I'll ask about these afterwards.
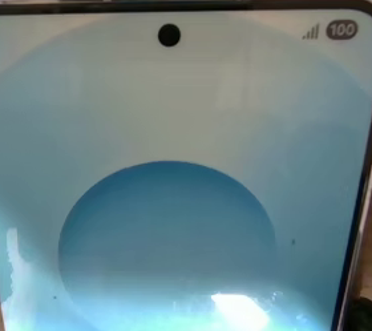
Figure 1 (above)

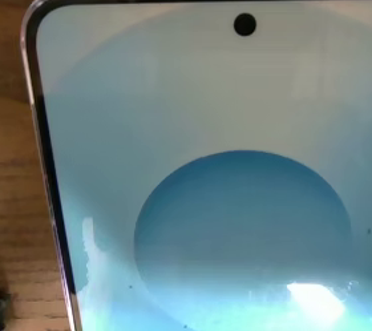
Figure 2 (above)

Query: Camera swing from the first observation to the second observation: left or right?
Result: Left
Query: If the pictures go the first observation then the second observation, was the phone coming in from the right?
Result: No
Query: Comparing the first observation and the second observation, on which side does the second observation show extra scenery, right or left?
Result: Left
